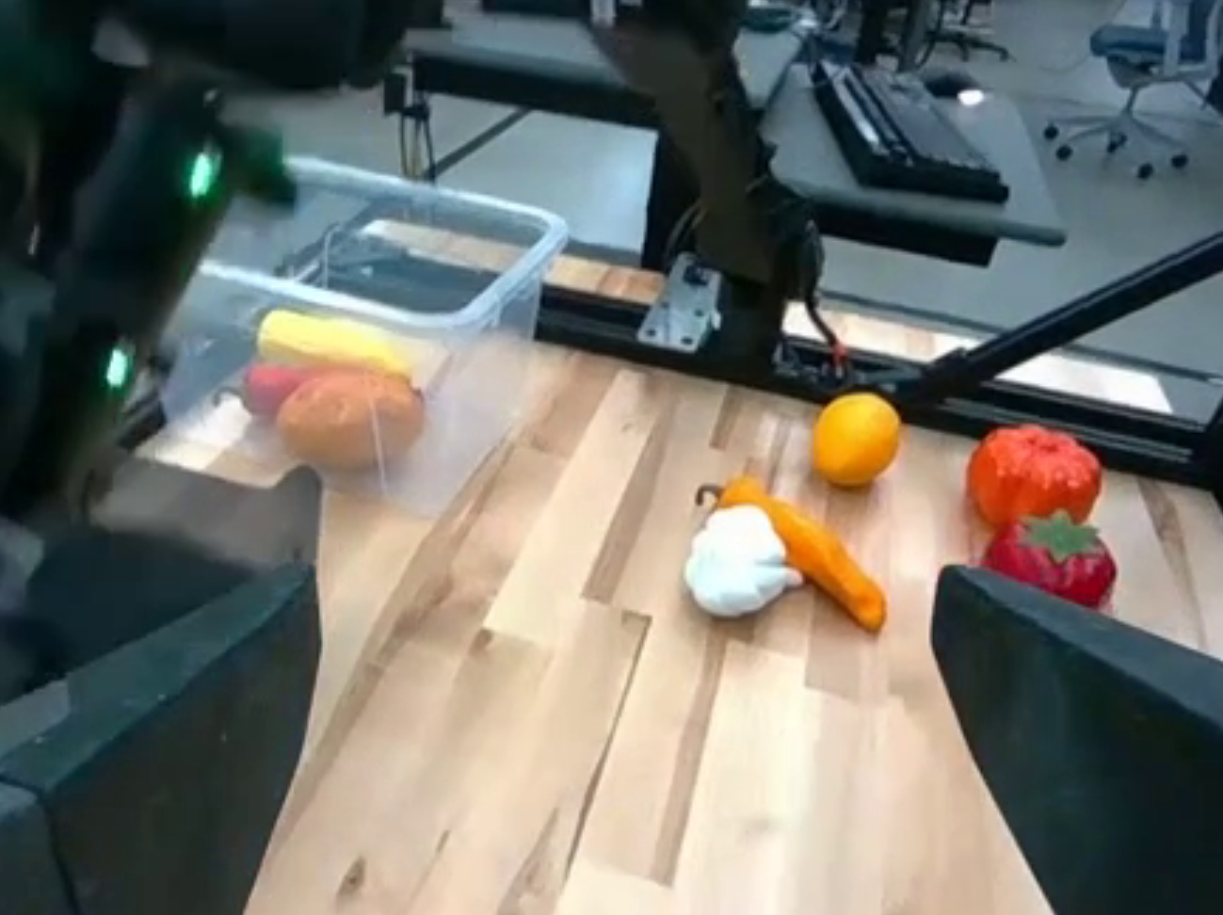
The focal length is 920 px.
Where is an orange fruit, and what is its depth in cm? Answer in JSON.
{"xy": [860, 422], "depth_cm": 61.9}
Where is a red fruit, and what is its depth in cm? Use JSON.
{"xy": [1046, 552], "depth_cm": 50.3}
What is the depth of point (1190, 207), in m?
3.77
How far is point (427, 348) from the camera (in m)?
0.49
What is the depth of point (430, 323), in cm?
47.6
